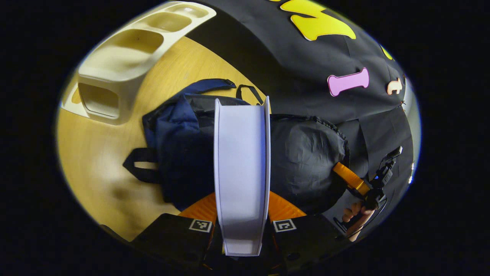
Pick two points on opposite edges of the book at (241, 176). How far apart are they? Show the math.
Real size ≈ 4.5 cm
Opposite edges: (214, 176), (270, 176)
Size in the image = 270 − 214 = 56 px
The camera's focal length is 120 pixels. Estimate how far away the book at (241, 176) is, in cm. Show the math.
Depth = focal length × real size / size in the image = 120 × 4.5 / 56 = 9.6 cm
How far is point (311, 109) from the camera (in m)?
0.536
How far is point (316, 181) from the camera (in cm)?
21.8
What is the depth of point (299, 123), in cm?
23.9
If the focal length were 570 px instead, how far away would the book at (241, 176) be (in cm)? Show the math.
Depth = focal length × real size / size in the image = 570 × 4.5 / 56 = 45.8 cm
